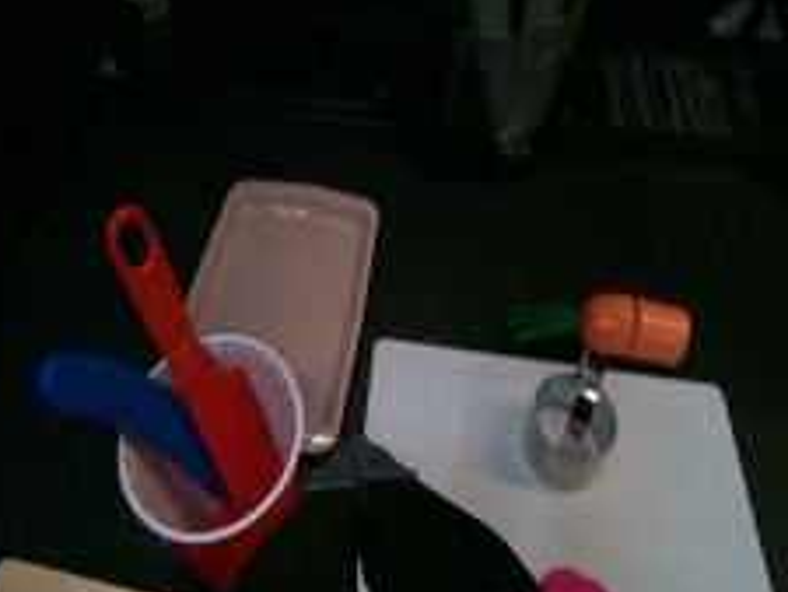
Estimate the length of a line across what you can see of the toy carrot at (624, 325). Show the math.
True size ~ 12.1 cm
Endpoints: (517, 308), (686, 336)
Size in pixels = sqrt((686 - 517)**2 + (336 - 308)**2) = 171 px
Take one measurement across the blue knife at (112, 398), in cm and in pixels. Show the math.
True size ~ 9.0 cm
Endpoints: (43, 363), (202, 445)
Size in pixels = sqrt((202 - 43)**2 + (445 - 363)**2) = 179 px
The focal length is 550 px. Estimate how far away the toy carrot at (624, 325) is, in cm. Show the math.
Distance = focal length * true size / size in pixels = 550 * 12.1 / 171 = 38.9 cm
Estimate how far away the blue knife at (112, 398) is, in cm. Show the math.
Distance = focal length * true size / size in pixels = 550 * 9.0 / 179 = 27.7 cm
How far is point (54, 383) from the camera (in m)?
0.244
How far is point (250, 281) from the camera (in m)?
0.461
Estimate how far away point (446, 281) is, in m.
0.457
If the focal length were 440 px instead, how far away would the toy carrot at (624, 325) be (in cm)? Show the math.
Distance = focal length * true size / size in pixels = 440 * 12.1 / 171 = 31.1 cm
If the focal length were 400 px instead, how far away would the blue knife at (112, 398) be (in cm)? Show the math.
Distance = focal length * true size / size in pixels = 400 * 9.0 / 179 = 20.1 cm
